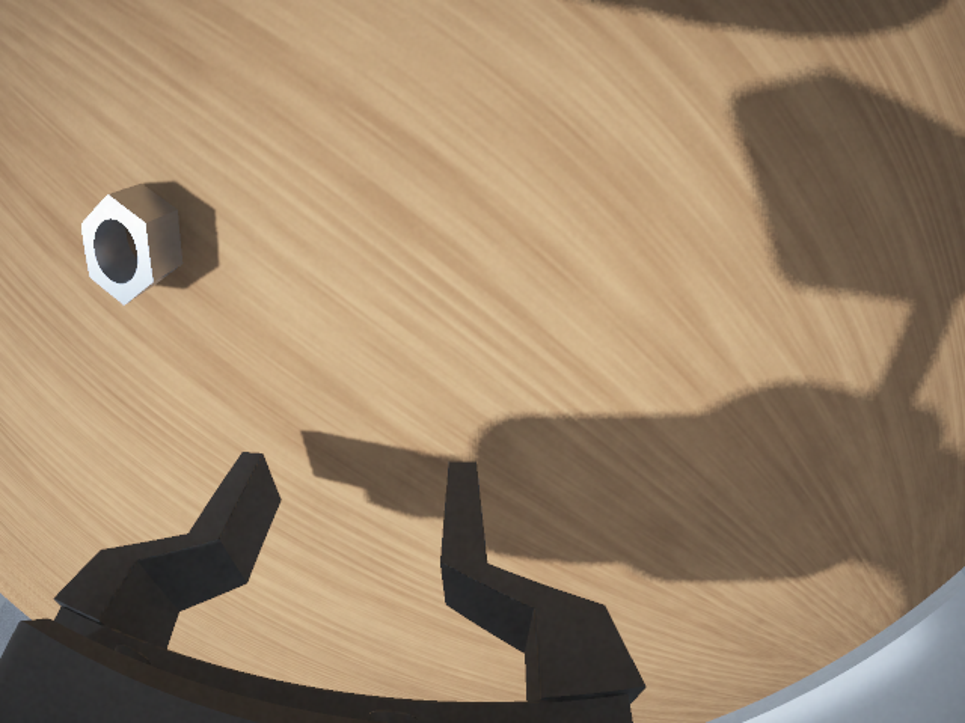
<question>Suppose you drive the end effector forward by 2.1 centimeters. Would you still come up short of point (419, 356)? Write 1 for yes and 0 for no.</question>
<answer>0</answer>
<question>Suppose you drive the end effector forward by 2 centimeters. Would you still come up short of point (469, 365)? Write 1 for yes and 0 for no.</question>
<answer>0</answer>
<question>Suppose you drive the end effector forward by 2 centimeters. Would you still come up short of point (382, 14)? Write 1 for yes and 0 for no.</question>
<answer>0</answer>
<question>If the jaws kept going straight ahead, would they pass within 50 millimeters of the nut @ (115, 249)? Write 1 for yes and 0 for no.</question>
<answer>0</answer>
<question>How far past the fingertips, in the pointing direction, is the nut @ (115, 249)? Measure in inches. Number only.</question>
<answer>0.3</answer>
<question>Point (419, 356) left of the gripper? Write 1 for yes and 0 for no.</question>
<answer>0</answer>
